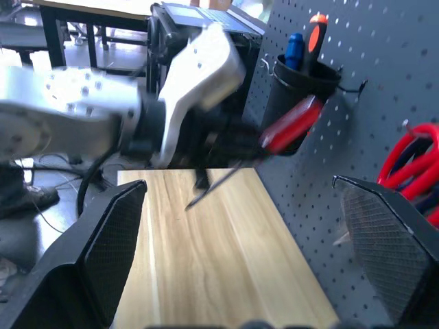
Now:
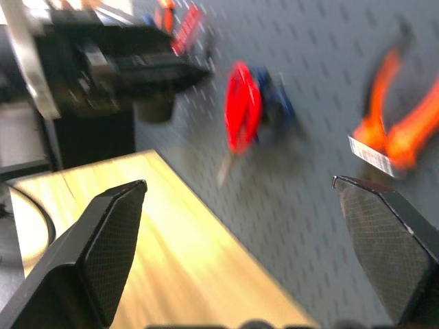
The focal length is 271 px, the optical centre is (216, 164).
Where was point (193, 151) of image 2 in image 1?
[303, 188]
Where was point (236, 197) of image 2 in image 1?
[349, 261]
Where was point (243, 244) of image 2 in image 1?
[339, 313]
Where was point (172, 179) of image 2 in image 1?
[267, 207]
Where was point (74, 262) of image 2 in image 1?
on the gripper
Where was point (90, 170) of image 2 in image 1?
[188, 173]
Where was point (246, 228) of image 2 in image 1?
[351, 300]
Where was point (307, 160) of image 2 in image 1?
out of view
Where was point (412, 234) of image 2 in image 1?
on the gripper
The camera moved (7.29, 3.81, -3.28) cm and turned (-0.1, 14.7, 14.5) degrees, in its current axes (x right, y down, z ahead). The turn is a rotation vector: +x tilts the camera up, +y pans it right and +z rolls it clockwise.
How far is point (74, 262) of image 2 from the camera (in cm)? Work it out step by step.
Match in image 1: it moves with the camera, so can't triangulate
Estimated depth ≈ 5.9 cm
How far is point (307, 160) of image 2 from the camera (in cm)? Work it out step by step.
Match in image 1: out of view, so can't triangulate
Estimated depth ≈ 28.0 cm
